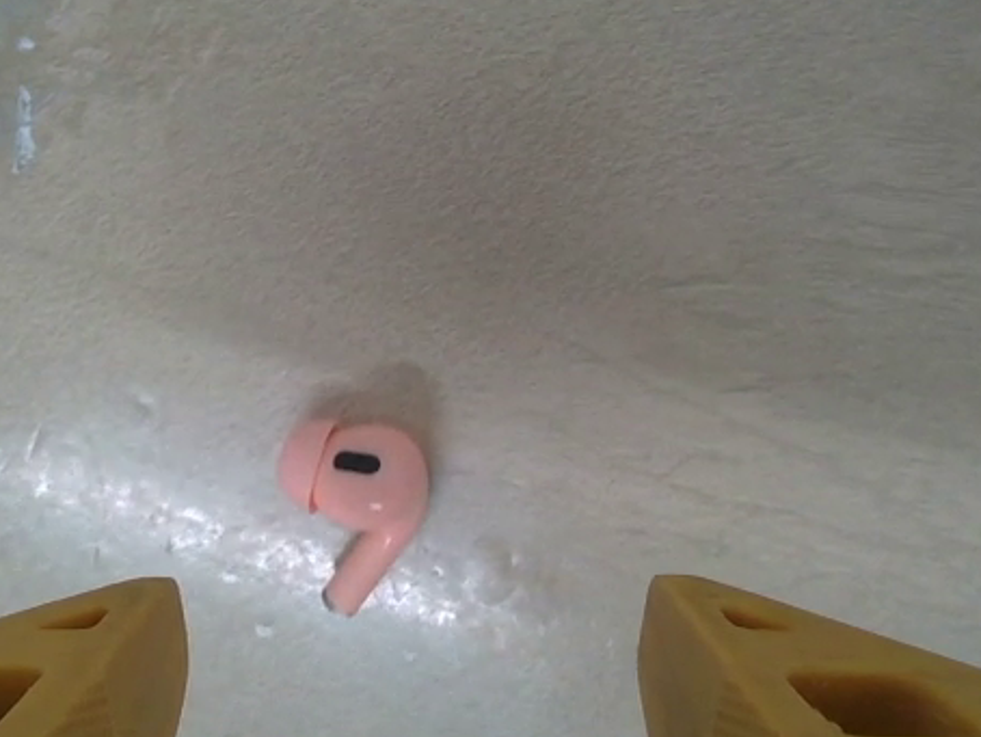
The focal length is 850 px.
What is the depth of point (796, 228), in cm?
11.5
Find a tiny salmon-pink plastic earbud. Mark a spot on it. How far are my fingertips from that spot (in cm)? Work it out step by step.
Where the fingertips would meet: pixel (413, 617), depth ≈ 9.4 cm
Tiny salmon-pink plastic earbud: pixel (357, 476), depth ≈ 12.6 cm
Ahead = object depth - fingertip depth = 12.6 - 9.4 = 3.2 cm
Right of the fingertips ≈ -0.8 cm
Down from the fingertips ≈ -0.9 cm
Straight-line distance = sqrt(ahead^2 + right^2 + down^2) = sqrt(3.2^2 + (-0.8)^2 + (-0.9)^2) = 3.4 cm
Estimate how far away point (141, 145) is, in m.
0.123
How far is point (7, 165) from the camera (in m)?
0.126
